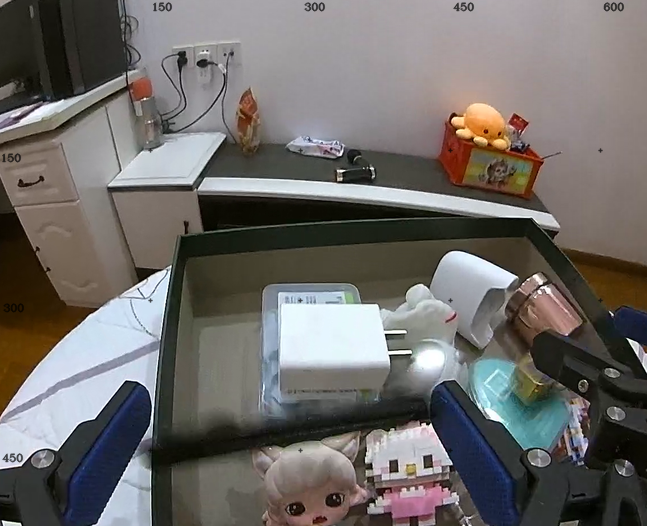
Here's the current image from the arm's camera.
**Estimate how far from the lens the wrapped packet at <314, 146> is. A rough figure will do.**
46 in

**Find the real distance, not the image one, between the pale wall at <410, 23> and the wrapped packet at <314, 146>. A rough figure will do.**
22 in

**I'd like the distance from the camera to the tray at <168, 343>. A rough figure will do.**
6 in

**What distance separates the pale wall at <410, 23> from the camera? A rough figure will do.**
38 in

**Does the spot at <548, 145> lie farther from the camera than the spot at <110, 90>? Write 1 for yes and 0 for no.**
1

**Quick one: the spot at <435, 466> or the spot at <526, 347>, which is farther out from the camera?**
the spot at <526, 347>

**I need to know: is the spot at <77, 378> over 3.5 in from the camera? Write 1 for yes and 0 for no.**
1

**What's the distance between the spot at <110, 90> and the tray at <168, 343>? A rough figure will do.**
43 in

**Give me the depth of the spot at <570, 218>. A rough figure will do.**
55 in

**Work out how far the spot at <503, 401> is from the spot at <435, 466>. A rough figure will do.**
2 in

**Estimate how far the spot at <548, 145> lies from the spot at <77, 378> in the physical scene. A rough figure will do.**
63 in

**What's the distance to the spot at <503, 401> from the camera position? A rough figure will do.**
6 in

